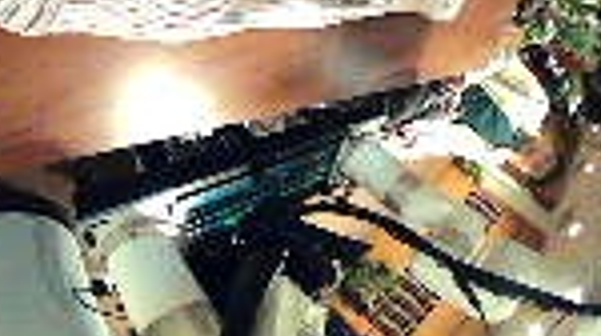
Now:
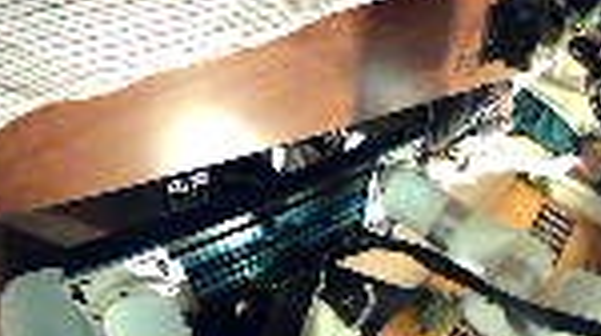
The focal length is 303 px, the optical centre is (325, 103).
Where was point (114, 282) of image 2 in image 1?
[124, 222]
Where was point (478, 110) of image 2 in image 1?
[430, 98]
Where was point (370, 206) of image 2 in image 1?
[337, 168]
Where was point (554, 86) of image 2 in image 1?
[502, 85]
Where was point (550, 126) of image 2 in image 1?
[493, 120]
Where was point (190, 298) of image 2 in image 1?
[182, 239]
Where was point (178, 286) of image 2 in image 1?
[180, 226]
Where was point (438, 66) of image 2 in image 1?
[416, 59]
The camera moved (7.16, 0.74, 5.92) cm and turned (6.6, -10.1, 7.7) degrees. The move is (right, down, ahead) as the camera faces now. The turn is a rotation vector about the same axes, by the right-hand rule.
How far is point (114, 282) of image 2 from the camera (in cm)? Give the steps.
Match in image 1: (124, 222)
Lens distortion: too large to triangulate
Depth ≈ 25.5 cm
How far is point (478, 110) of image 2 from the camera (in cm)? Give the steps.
Match in image 1: (430, 98)
Lens distortion: too large to triangulate
Depth ≈ 100.6 cm
